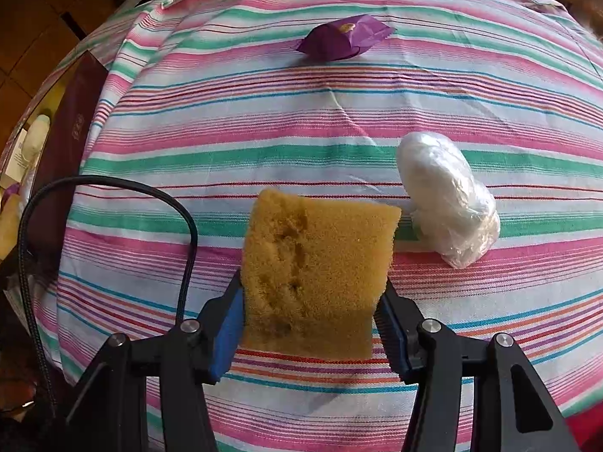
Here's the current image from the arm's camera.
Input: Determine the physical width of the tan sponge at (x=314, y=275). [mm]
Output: 56 mm
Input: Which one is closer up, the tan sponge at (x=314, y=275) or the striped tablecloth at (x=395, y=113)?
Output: the tan sponge
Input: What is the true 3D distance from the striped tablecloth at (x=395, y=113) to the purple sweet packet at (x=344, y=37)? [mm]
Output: 63 mm
